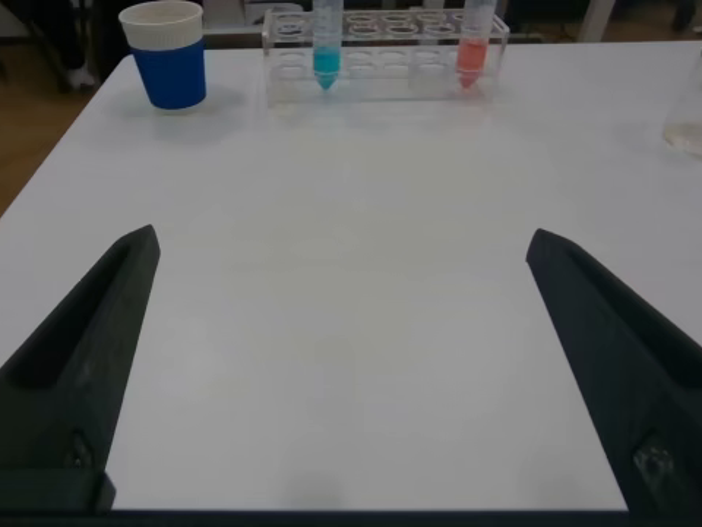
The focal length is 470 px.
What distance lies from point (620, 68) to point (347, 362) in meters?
0.539

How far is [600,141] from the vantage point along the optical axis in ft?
1.499

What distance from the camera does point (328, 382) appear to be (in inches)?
10.11

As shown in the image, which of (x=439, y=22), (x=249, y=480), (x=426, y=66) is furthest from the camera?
(x=426, y=66)

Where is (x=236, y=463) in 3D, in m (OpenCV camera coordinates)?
(-0.055, 0.096, 0.222)

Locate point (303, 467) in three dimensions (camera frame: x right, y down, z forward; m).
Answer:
(-0.023, 0.097, 0.223)

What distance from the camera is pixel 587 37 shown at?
1.807m

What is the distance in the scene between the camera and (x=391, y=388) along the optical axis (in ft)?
0.844

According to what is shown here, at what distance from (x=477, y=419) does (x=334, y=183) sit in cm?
21.9

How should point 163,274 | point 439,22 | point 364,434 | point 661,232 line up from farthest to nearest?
point 439,22 > point 661,232 > point 163,274 > point 364,434

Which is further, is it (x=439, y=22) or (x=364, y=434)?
(x=439, y=22)

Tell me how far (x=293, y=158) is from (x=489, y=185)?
16.8cm

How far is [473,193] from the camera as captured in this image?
38.9cm

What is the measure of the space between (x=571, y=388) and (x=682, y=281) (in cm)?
12.9

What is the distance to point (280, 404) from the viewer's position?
246 millimetres

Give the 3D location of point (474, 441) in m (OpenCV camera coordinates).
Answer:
(0.060, 0.088, 0.239)

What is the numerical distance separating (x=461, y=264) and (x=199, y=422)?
196mm

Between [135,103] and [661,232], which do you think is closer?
[661,232]

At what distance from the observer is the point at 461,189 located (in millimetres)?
394

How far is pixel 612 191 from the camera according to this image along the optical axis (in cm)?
39.9

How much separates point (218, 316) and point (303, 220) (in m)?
0.107

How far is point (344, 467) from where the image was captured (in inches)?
8.85

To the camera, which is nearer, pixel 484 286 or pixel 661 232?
pixel 484 286
